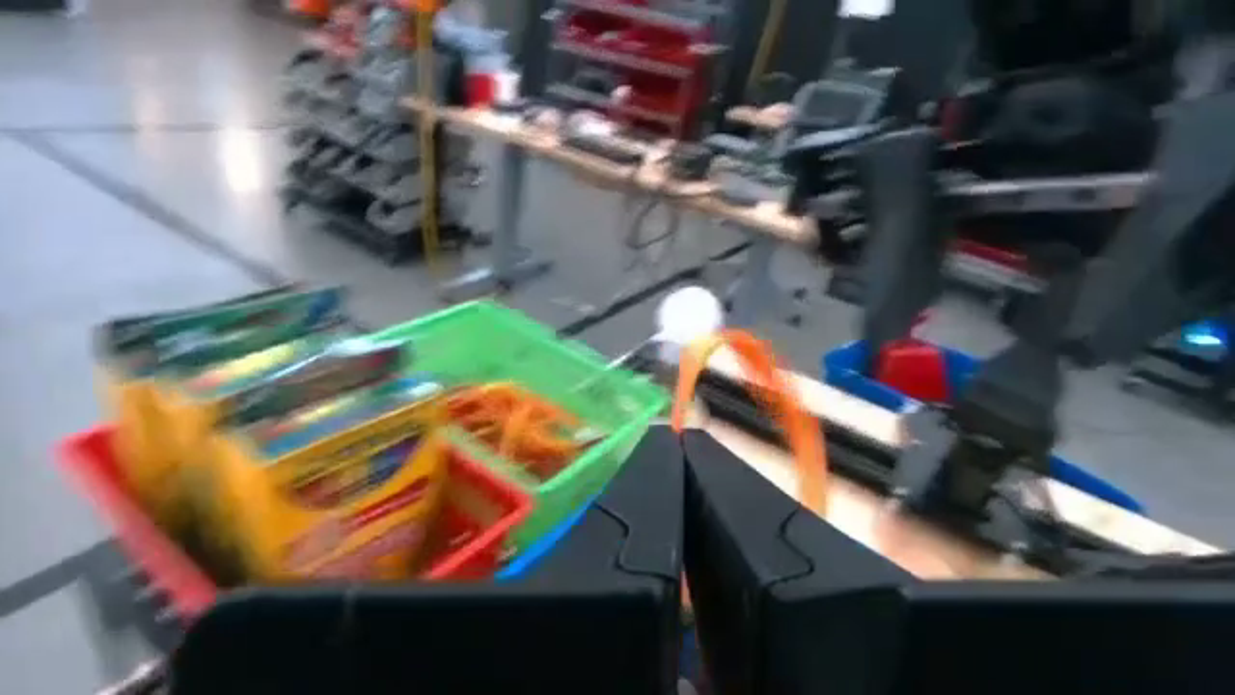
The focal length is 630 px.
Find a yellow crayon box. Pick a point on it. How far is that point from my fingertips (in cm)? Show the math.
Where the fingertips would meet: pixel (680, 462), depth ≈ 11.0 cm
Yellow crayon box: pixel (332, 500), depth ≈ 22.1 cm
Ahead = object depth − fingertip depth = 22.1 − 11.0 = 11.1 cm
Right of the fingertips ≈ -11.3 cm
Down from the fingertips ≈ 3.3 cm
Straight-line distance = √(ahead² + right² + down²) = √(11.1² + (-11.3)² + 3.3²) = 16.2 cm
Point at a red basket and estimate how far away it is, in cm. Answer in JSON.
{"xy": [469, 558], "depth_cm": 22.9}
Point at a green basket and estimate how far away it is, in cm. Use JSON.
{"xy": [477, 344], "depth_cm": 41.2}
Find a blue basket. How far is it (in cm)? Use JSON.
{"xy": [846, 358], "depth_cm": 214.3}
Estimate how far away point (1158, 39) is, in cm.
18.4
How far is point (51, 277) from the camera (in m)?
2.30
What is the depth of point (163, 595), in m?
0.25
